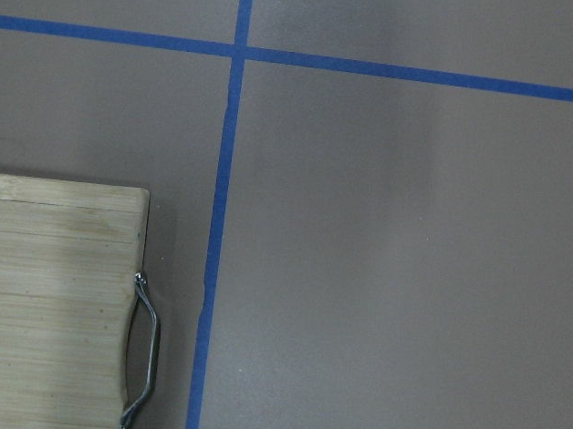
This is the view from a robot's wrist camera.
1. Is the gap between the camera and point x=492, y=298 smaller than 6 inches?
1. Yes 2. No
2
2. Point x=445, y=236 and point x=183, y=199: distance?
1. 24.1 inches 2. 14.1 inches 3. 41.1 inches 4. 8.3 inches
4
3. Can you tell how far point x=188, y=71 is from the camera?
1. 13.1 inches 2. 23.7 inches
1
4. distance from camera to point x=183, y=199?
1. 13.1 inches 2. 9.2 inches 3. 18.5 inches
1
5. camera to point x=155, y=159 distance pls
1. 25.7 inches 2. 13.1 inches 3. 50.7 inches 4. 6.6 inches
2
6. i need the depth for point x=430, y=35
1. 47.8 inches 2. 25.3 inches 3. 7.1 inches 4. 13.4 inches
4
